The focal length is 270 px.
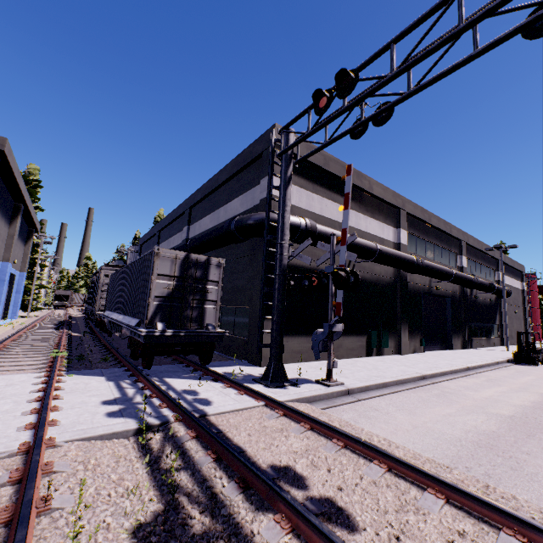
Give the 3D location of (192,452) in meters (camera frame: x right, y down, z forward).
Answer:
(-1.28, 2.92, 4.38)

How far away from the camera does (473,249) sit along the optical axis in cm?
2784

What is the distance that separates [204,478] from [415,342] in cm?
1908

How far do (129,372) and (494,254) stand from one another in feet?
123

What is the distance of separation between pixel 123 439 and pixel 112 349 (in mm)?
9302

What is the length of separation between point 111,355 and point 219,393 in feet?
22.6

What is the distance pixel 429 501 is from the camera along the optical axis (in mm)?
3566

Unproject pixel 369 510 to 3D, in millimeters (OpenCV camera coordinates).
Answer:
(1219, 2971, 3377)

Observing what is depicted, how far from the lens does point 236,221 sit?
11.8 meters

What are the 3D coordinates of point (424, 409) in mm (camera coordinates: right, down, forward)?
(4433, 3991, 7859)

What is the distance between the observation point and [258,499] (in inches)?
134

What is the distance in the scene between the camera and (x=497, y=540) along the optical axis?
3.01m

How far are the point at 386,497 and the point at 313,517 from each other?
141 centimetres

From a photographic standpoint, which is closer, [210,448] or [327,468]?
[327,468]

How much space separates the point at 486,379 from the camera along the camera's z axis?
41.6ft

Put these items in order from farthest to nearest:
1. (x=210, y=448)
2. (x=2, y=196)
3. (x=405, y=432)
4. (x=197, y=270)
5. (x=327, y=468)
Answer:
(x=2, y=196)
(x=197, y=270)
(x=405, y=432)
(x=210, y=448)
(x=327, y=468)

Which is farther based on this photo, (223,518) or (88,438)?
(88,438)

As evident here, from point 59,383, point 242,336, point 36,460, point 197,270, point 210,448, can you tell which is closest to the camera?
point 36,460

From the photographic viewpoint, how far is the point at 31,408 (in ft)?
18.3

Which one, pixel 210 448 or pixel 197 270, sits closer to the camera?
pixel 210 448

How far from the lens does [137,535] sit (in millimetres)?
2826

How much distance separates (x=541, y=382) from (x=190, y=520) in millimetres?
17015

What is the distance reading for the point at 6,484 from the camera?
10.9ft
